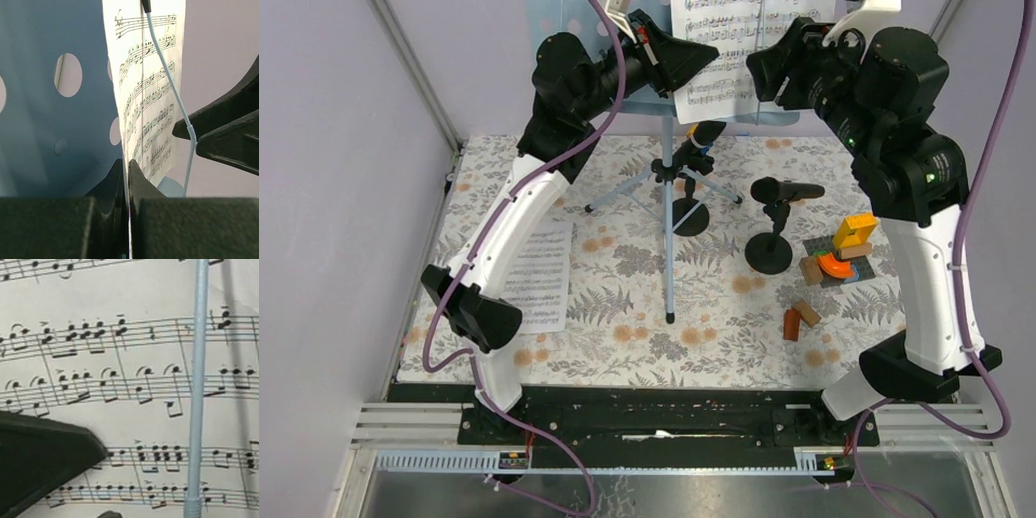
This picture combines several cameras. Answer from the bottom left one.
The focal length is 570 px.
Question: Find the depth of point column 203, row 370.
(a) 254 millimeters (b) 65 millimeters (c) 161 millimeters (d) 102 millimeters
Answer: c

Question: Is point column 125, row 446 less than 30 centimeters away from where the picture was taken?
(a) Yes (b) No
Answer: a

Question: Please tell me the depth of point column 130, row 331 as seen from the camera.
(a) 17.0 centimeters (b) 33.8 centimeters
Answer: a

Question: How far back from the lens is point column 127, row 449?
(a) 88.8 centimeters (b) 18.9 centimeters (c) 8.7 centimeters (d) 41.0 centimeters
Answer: b

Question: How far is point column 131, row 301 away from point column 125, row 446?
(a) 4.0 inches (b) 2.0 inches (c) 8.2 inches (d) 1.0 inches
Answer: b

